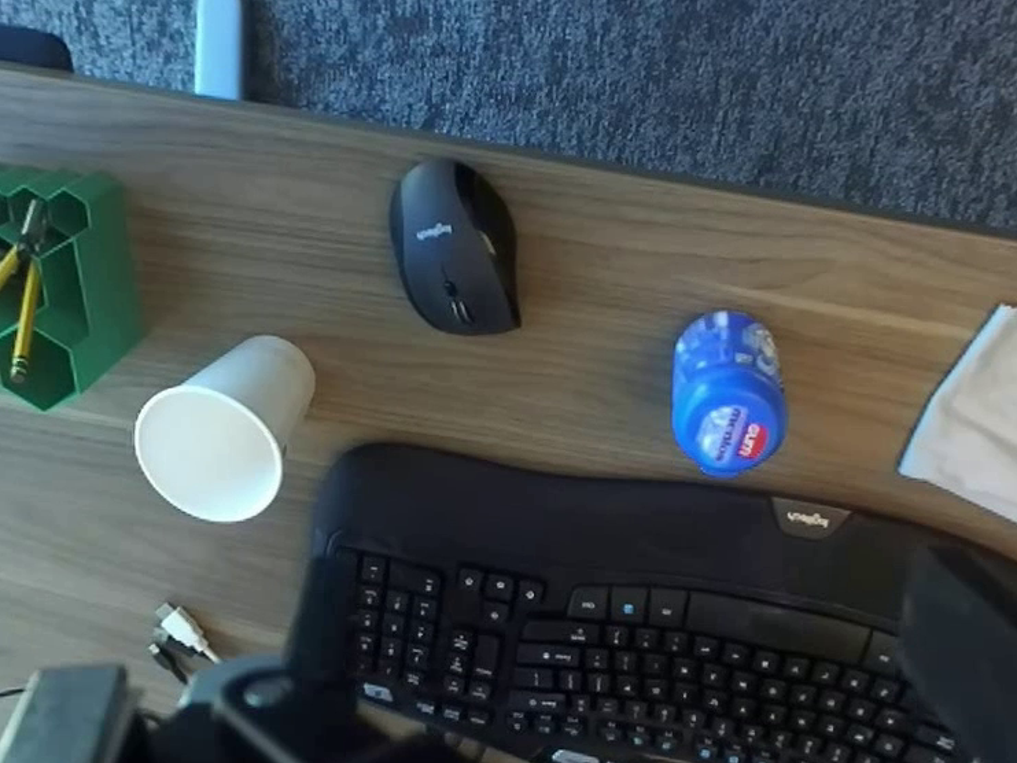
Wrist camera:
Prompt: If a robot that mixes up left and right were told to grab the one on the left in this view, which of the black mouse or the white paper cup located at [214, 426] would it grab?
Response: the black mouse

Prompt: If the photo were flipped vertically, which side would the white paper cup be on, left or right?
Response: left

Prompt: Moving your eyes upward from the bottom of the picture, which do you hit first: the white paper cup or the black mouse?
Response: the white paper cup

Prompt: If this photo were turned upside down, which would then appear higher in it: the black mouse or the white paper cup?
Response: the white paper cup

